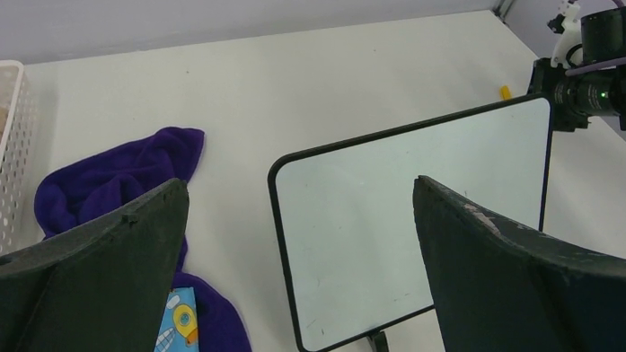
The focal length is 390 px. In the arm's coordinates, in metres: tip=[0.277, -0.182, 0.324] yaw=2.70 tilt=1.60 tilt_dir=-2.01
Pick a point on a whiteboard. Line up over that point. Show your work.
Whiteboard: at (341, 186)
Going straight down, the gripper lands: below the image
Gap right in the image ≈ 0.050 m
Gap up in the image ≈ 0.099 m
Image right, in the arm's axes = (cos(yaw), sin(yaw)) = (cos(2.70), sin(2.70)) = (-0.904, 0.427)
Image up, in the arm's axes = (-sin(yaw), cos(yaw)) = (-0.427, -0.904)
Move = gap right * image right + gap up * image up = 0.050 * (-0.904, 0.427) + 0.099 * (-0.427, -0.904) = (-0.087, -0.068) m
New position = tip + move = (0.277, -0.182) + (-0.087, -0.068) = (0.190, -0.250) m
Length of the move = sqrt((-0.087)^2 + (-0.068)^2) = 0.110 m
Already lined up (within 0.02 m)? 0.110 >= 0.02, so no
